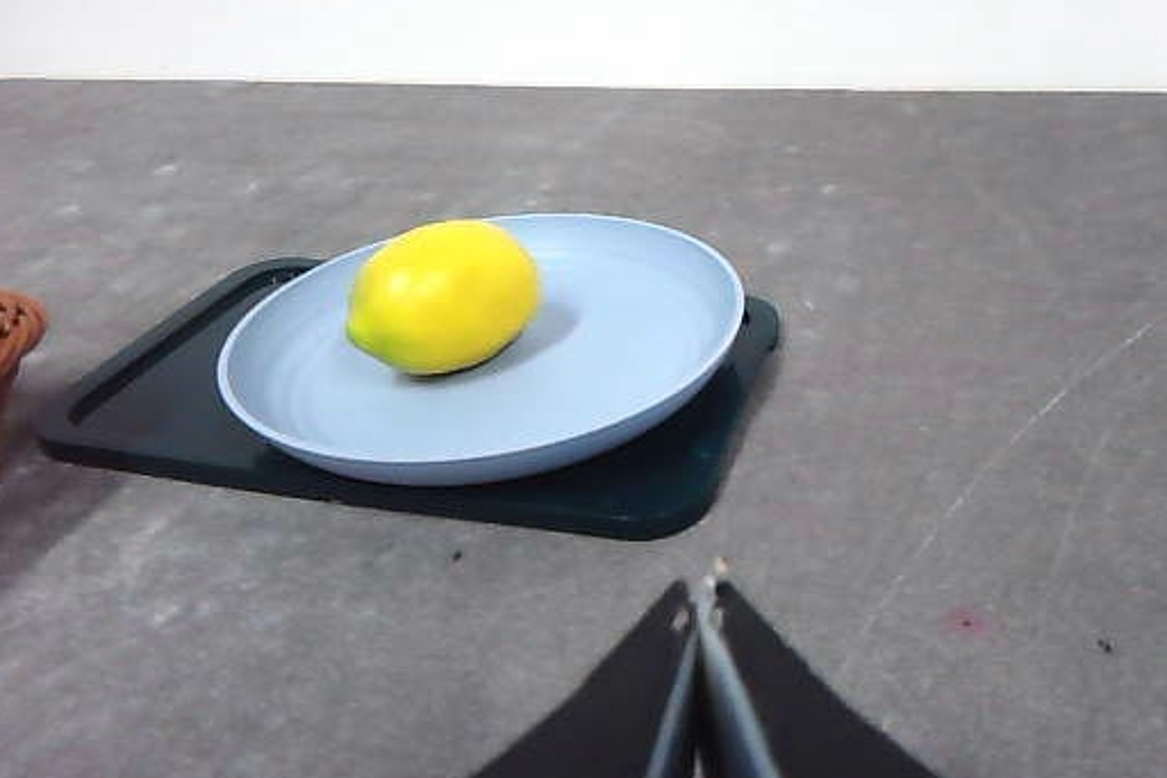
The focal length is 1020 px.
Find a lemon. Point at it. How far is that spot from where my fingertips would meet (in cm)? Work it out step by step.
Where the fingertips would meet: at (699, 606), depth ≈ 13.4 cm
Lemon: at (447, 292), depth ≈ 37.8 cm
Ahead = object depth - fingertip depth = 37.8 - 13.4 = 24.4 cm
Right of the fingertips ≈ -9.3 cm
Down from the fingertips ≈ -6.9 cm
Distance = √(ahead² + right² + down²) = √(24.4² + (-9.3)² + (-6.9)²) = 27.0 cm
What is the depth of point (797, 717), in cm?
9.3
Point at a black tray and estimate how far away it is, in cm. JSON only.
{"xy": [149, 412], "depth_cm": 40.3}
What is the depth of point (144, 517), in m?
0.356
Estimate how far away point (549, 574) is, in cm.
32.2
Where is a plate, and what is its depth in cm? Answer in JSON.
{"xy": [633, 326], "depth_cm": 42.8}
